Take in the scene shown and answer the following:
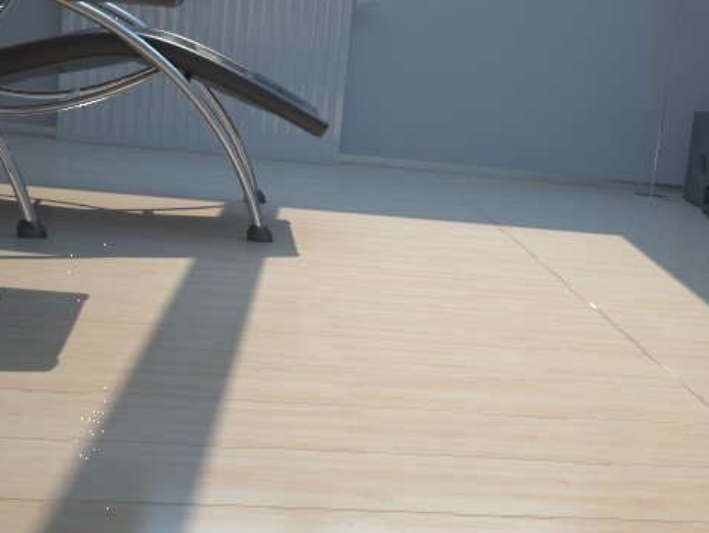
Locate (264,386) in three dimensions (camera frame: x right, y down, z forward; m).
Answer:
(-0.16, 0.21, 2.42)

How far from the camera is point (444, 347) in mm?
2826

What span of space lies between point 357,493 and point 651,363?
3.71 ft

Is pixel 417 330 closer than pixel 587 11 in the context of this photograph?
Yes

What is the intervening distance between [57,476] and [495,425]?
767 mm

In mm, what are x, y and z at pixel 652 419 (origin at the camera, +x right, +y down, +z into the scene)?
(548, 282, 2417)

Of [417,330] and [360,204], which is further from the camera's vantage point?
[360,204]

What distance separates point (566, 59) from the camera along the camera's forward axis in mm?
6107

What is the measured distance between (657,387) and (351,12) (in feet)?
11.6

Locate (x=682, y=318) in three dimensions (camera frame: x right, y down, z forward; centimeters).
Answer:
(84, 13, 336)

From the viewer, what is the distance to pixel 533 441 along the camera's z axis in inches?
87.5

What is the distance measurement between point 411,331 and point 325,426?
75 centimetres

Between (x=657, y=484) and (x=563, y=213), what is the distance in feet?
10.4

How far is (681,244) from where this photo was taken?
4.64 m

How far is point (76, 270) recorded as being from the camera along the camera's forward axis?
326 cm

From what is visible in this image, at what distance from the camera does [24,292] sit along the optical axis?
298 centimetres

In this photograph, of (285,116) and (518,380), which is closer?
(518,380)

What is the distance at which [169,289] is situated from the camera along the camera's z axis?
314 centimetres

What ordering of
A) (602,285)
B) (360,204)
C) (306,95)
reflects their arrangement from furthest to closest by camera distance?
(306,95), (360,204), (602,285)

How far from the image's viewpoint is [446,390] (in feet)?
8.17

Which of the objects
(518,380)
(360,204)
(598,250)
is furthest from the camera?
(360,204)

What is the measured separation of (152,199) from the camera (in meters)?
4.47

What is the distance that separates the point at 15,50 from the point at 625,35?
3.22m
